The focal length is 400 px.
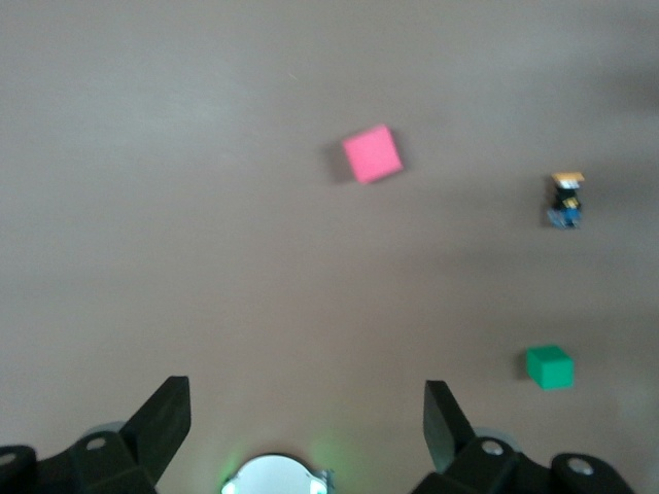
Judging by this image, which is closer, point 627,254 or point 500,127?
point 500,127

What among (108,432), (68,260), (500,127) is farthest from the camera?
(68,260)

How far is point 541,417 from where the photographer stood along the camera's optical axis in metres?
0.71

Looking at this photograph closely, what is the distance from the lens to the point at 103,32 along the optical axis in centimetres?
54.1

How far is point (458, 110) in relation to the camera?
575 millimetres

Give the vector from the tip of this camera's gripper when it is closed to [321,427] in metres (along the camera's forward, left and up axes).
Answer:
(0.546, 0.009, -0.253)

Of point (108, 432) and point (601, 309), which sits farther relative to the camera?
point (601, 309)

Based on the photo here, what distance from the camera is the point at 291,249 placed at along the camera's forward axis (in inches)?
24.62

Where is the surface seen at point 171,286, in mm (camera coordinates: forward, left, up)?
(638, 258, -56)

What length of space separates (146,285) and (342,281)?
313mm

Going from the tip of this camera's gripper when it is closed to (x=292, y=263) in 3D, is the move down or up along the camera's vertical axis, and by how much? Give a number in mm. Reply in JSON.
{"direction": "up", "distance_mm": 42}

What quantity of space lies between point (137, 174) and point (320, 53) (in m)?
0.32

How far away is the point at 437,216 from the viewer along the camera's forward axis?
2.019 ft

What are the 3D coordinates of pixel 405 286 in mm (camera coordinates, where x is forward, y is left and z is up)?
(644, -117, -57)

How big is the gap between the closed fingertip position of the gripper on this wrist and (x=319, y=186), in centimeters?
46.5

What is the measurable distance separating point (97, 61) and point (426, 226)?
0.53 meters

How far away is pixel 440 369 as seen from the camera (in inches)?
26.95

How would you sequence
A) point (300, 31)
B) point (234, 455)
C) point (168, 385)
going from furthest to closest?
point (234, 455) > point (300, 31) > point (168, 385)

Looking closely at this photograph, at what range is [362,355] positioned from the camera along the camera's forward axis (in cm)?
67.5

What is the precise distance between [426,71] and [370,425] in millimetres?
589

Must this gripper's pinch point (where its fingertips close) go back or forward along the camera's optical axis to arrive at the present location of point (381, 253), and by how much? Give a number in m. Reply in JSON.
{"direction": "forward", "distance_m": 0.465}

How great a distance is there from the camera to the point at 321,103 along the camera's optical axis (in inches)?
22.45

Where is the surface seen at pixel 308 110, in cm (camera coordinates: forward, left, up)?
(57.2, 3.5, 20.2)

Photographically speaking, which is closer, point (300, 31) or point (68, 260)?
point (300, 31)

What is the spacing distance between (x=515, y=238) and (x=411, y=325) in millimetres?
216

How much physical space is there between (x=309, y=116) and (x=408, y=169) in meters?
0.16

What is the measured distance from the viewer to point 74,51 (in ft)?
1.79
